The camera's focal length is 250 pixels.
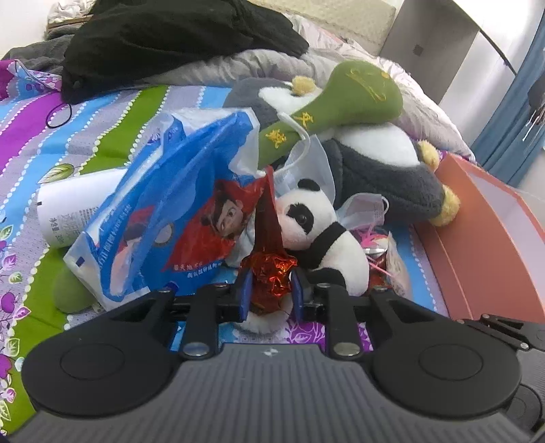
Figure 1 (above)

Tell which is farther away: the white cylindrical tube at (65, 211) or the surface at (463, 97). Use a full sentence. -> In terms of distance to the camera, between the white cylindrical tube at (65, 211) and the surface at (463, 97) the larger belongs to the surface at (463, 97).
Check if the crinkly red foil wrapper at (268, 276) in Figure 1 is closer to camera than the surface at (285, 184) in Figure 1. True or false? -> True.
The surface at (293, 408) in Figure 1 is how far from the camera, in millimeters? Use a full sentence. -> From where the picture was taken, the surface at (293, 408) in Figure 1 is about 41 millimetres away.
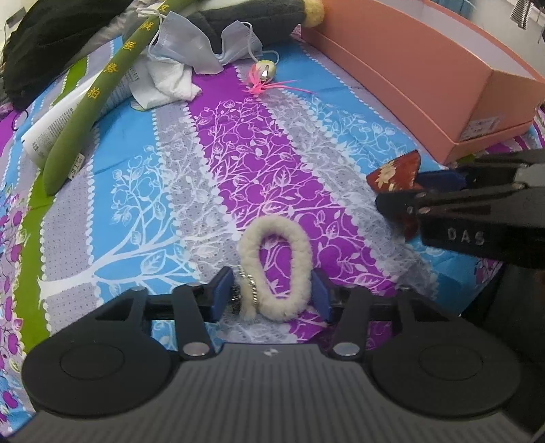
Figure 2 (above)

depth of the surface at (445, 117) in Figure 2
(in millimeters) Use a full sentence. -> Along the camera's viewing axis, the surface at (445, 117) in Figure 2 is 193 millimetres out.
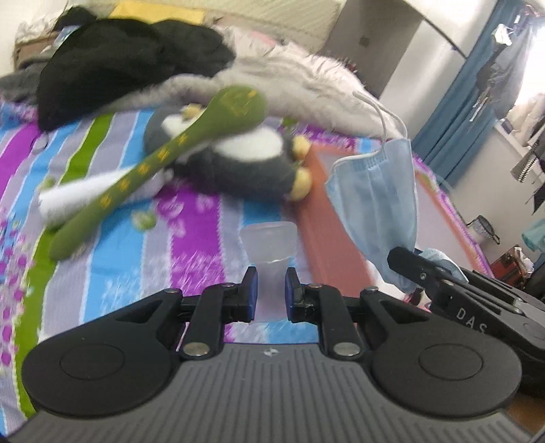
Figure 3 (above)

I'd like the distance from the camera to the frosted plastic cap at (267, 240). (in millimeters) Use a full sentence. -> The frosted plastic cap at (267, 240) has a depth from the camera of 149 millimetres.
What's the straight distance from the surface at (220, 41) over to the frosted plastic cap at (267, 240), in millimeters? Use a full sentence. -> The Euclidean distance from the surface at (220, 41) to the frosted plastic cap at (267, 240) measures 952 millimetres.
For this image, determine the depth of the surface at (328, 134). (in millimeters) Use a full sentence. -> The estimated depth of the surface at (328, 134) from the camera is 736 millimetres.
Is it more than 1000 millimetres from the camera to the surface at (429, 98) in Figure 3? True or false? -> True.
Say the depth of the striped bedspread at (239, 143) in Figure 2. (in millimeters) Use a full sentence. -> From where the picture was taken, the striped bedspread at (239, 143) in Figure 2 is about 231 millimetres away.
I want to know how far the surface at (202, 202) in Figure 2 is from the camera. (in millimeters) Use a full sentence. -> Along the camera's viewing axis, the surface at (202, 202) in Figure 2 is 201 millimetres out.
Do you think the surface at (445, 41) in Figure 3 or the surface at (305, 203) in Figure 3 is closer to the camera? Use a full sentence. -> Comparing the surface at (445, 41) in Figure 3 with the surface at (305, 203) in Figure 3, the nearer to the camera is the surface at (305, 203) in Figure 3.
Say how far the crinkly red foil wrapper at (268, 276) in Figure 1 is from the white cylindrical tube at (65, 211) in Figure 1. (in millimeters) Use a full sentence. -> The distance from the crinkly red foil wrapper at (268, 276) in Figure 1 to the white cylindrical tube at (65, 211) in Figure 1 is 168 millimetres.
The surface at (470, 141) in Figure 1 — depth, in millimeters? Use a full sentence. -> Seen from the camera, the surface at (470, 141) in Figure 1 lies at a depth of 1794 millimetres.
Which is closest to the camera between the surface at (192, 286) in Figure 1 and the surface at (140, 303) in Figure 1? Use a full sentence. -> The nearer to the camera, of the surface at (192, 286) in Figure 1 and the surface at (140, 303) in Figure 1, is the surface at (140, 303) in Figure 1.
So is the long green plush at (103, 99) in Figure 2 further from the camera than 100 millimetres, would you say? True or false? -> True.
